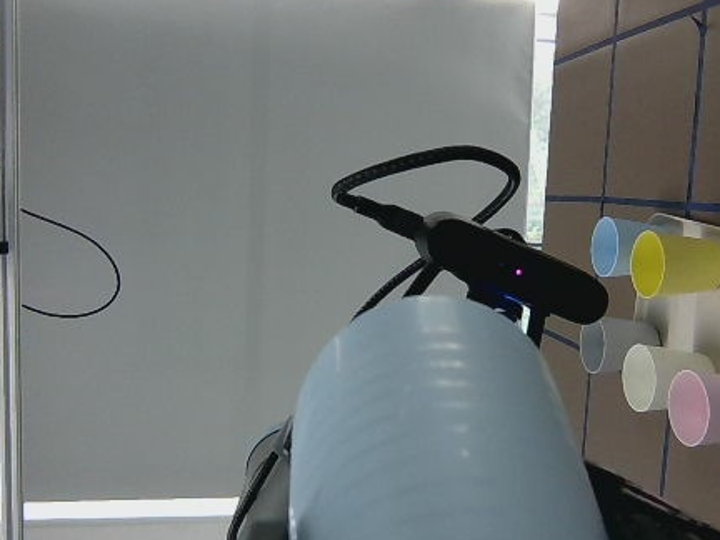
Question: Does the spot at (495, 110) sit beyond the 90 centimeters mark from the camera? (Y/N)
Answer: Y

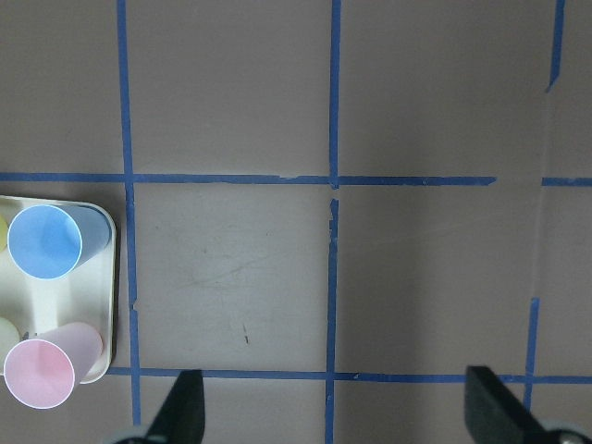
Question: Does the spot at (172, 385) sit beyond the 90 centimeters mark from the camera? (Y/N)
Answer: N

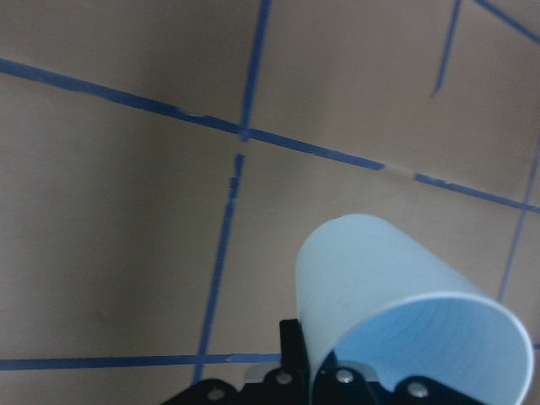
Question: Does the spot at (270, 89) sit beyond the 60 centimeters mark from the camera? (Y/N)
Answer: N

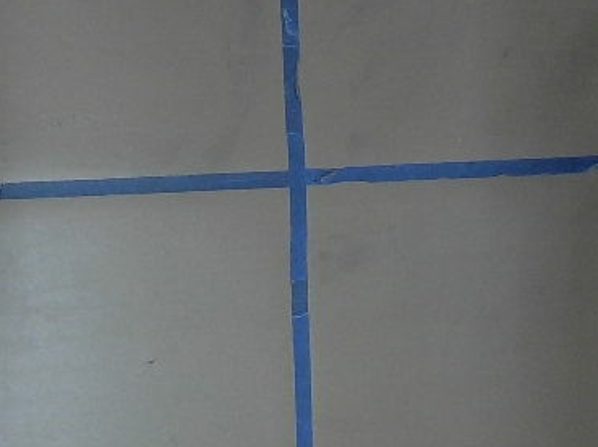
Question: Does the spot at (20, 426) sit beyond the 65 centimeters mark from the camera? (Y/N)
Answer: N

